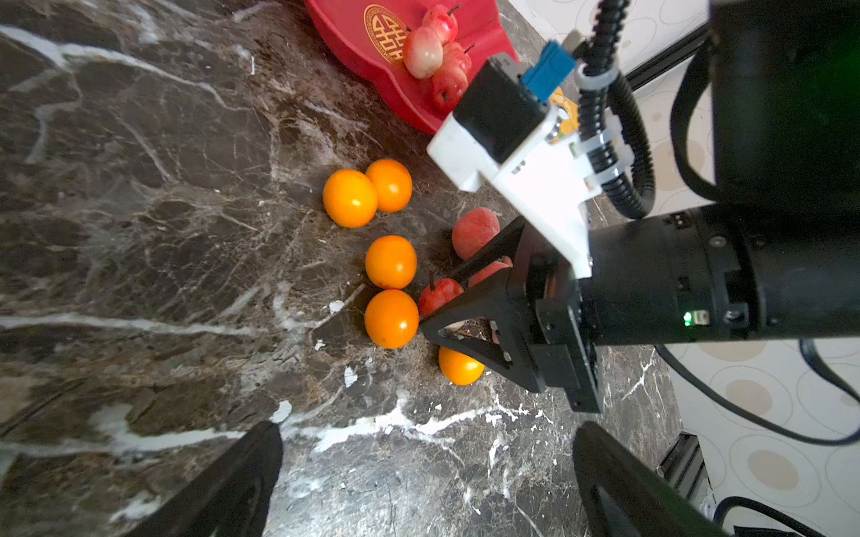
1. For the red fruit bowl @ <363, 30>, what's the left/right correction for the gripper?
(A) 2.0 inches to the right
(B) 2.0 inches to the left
(B)
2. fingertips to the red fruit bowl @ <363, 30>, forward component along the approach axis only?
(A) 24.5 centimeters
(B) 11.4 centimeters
(A)
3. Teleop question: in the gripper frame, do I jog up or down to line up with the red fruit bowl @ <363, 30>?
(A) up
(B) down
(A)
